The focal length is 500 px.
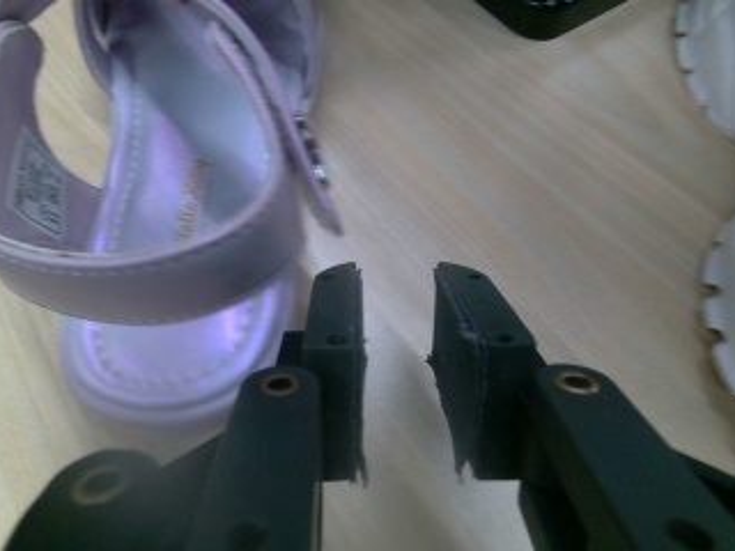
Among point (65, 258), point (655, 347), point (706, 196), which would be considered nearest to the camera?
point (65, 258)

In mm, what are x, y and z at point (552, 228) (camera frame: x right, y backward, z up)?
(54, -148, 14)

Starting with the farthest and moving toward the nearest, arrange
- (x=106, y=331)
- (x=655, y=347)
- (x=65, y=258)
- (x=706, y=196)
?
(x=706, y=196) → (x=655, y=347) → (x=106, y=331) → (x=65, y=258)

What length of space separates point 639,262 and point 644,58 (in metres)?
0.086

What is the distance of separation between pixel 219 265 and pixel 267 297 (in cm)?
4.0

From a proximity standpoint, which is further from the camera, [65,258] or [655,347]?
[655,347]

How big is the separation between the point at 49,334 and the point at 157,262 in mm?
75

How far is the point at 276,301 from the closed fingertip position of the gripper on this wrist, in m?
0.027

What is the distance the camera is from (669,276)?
0.467 feet

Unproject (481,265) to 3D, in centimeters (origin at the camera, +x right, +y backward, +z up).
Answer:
(3.2, -14.1, 0.3)

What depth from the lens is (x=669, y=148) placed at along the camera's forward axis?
6.46 inches

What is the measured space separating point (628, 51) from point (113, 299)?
0.191 m

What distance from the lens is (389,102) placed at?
16.6cm

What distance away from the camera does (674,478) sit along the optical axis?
5.3 centimetres

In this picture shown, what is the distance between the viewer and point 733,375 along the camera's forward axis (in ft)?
0.403

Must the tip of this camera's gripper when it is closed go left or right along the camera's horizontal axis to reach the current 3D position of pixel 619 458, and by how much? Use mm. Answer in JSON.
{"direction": "right", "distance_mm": 22}

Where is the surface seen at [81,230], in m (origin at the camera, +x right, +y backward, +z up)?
(-0.069, -0.118, 0.011)

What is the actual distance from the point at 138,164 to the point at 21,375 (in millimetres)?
61

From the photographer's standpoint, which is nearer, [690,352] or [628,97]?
[690,352]

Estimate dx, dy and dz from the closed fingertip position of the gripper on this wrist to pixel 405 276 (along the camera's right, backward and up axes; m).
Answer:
(0.005, -0.025, 0.006)

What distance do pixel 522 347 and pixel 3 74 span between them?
10.6 cm

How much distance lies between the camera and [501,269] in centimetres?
14.1

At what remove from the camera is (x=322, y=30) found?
7.09 inches

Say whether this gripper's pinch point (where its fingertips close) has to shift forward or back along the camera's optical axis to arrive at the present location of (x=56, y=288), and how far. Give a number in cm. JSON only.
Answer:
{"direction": "back", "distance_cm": 3.8}

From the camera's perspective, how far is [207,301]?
81mm

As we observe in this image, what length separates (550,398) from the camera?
6.6cm

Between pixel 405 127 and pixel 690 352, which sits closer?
pixel 690 352
